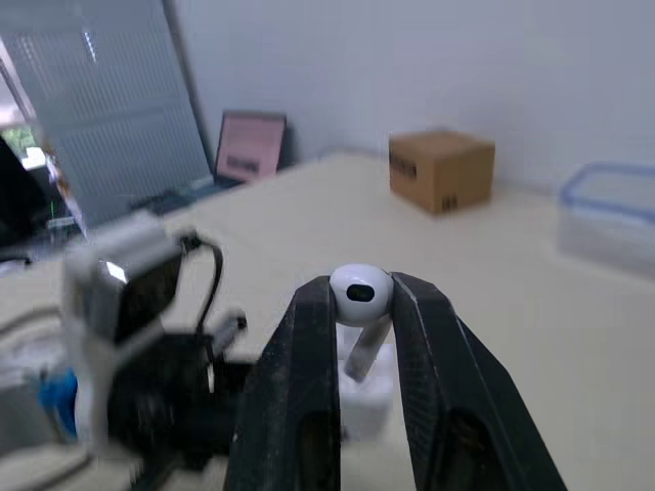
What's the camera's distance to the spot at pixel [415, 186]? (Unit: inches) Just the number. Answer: 25.1
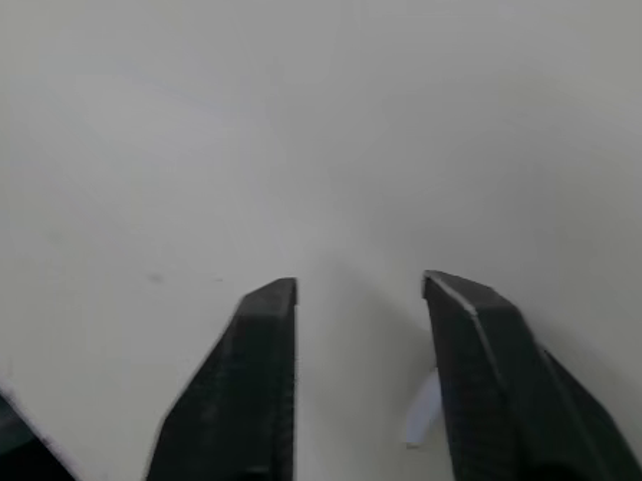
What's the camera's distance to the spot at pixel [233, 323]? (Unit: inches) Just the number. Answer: 3.1
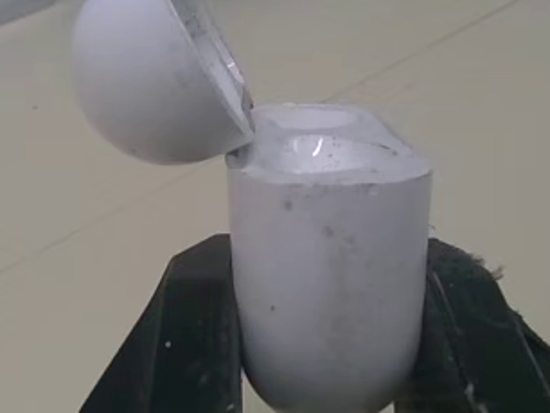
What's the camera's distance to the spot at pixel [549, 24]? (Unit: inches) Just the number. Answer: 17.8
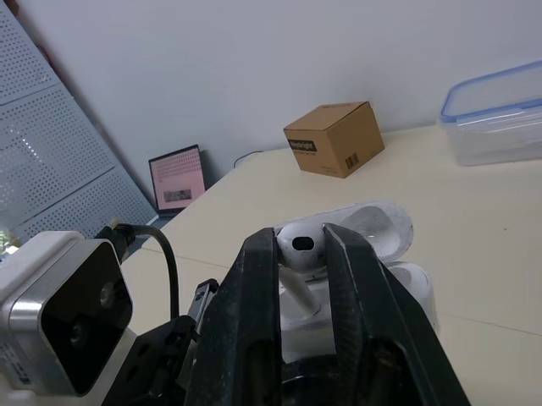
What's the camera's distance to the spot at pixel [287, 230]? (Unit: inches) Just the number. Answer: 3.9
